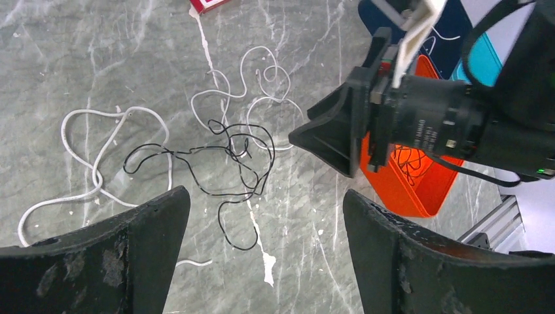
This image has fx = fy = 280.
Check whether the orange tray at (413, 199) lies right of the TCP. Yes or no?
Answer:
yes
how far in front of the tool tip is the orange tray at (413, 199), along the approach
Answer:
roughly 12 cm
